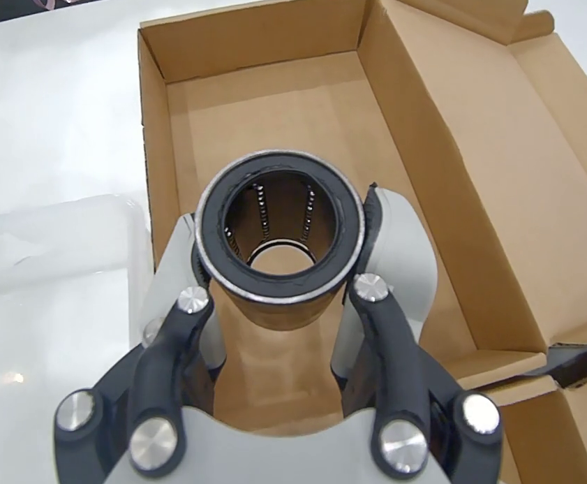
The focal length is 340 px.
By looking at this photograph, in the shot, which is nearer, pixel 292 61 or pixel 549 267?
pixel 549 267

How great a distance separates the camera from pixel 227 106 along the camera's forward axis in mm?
313

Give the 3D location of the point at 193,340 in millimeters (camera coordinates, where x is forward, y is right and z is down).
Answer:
(84, -25, 24)

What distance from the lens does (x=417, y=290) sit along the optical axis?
0.098 meters

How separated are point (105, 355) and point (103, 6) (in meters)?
0.387

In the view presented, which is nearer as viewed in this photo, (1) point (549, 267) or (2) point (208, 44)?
(1) point (549, 267)

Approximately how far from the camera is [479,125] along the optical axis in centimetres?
24.4

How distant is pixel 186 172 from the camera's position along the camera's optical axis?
0.292m

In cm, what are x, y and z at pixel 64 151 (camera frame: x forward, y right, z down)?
(30.5, -22.0, -8.6)

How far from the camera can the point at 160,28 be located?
26.7 cm

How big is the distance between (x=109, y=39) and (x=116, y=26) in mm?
20

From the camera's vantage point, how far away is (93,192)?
293 millimetres

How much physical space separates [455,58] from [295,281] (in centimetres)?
28.8

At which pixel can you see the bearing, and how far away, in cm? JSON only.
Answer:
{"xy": [280, 288], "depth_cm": 9.9}

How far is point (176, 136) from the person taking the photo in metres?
0.304

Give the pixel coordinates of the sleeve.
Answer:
[280,230]

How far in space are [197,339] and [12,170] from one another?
33.5 cm

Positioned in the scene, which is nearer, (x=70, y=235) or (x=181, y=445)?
(x=181, y=445)

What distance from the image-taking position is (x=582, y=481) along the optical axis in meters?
0.174
